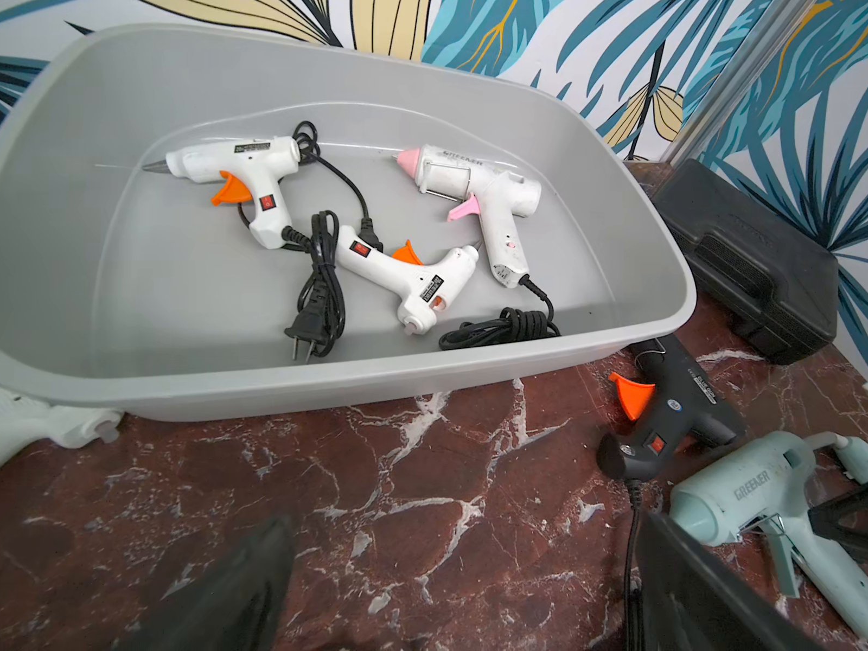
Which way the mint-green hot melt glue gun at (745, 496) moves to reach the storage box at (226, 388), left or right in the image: left.
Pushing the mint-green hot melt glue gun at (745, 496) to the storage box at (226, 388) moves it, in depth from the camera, closer
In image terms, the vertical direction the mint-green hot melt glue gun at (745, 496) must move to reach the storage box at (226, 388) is up.
